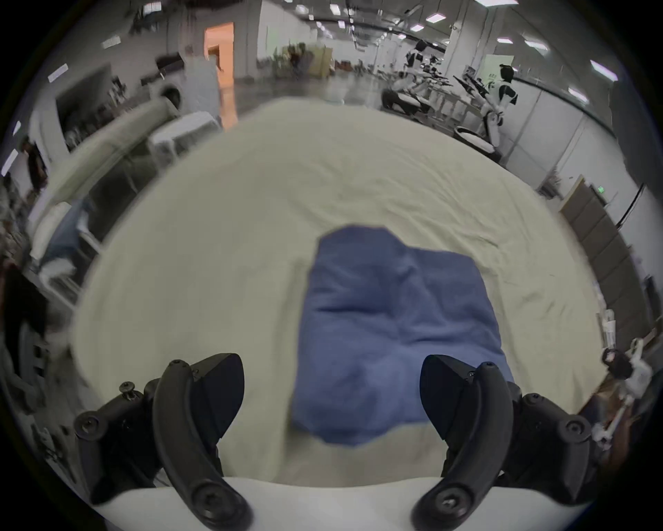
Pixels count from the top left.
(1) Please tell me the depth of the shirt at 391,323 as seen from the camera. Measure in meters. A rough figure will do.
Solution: 0.19 meters
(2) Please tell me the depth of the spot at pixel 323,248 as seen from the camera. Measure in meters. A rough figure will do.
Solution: 0.24 meters
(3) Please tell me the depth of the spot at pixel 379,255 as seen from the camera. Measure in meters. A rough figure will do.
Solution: 0.23 meters
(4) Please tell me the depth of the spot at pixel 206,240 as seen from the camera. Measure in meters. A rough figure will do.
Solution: 0.23 meters
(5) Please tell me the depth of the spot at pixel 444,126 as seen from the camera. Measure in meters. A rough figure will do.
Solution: 2.86 meters
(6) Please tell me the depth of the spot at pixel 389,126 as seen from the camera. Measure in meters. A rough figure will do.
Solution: 0.59 meters
